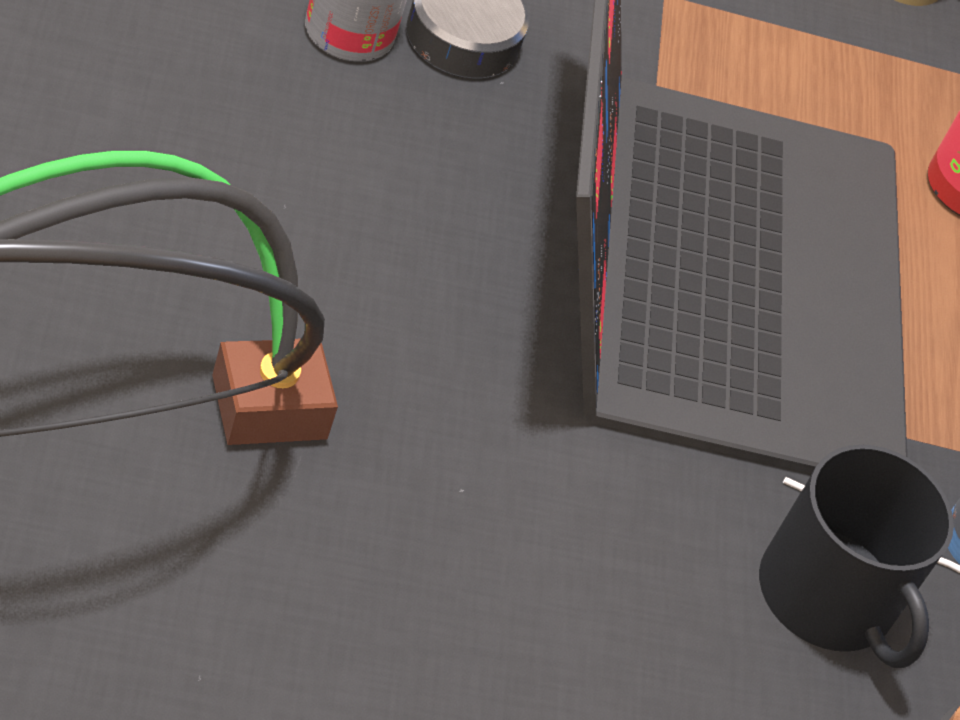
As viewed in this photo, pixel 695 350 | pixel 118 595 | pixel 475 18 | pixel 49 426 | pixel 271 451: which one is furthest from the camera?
pixel 475 18

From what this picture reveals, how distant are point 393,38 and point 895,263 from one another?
390mm

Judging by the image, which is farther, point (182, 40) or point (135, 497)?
point (182, 40)

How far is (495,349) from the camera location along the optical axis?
1.477 metres

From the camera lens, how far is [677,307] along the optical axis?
1.523m

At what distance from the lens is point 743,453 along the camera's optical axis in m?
1.464

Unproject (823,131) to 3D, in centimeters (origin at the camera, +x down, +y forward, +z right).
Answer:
(-16.8, 167.1, 25.3)

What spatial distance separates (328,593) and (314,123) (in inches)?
15.13

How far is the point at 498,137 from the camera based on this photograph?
1.602 metres

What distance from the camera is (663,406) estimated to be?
4.807ft

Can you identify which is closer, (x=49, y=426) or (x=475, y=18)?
(x=49, y=426)

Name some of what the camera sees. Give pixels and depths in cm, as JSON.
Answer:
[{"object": "can", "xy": [468, 34], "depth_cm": 160.9}]

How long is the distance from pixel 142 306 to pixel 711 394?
0.372 m

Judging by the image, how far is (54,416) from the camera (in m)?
1.359

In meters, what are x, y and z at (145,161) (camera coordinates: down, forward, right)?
(-0.111, 1.263, -0.186)

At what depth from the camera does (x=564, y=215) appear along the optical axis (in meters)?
1.569

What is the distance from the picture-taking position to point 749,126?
165.5 centimetres

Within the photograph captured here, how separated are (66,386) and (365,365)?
191 mm
